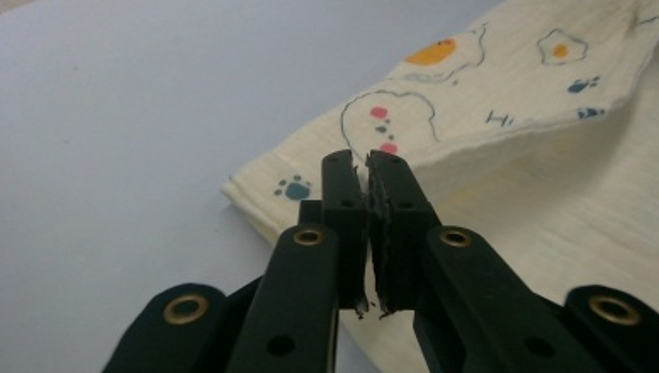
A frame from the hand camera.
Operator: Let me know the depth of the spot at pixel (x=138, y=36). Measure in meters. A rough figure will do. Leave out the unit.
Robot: 0.29
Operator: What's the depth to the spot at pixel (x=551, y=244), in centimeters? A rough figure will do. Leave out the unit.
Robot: 16
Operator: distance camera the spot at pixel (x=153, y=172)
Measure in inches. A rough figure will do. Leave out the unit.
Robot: 8
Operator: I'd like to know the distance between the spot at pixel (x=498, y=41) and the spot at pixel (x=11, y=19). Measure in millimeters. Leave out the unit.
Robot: 379
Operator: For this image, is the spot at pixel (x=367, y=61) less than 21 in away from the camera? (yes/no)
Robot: yes
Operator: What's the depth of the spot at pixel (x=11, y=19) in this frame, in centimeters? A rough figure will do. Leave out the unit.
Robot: 31
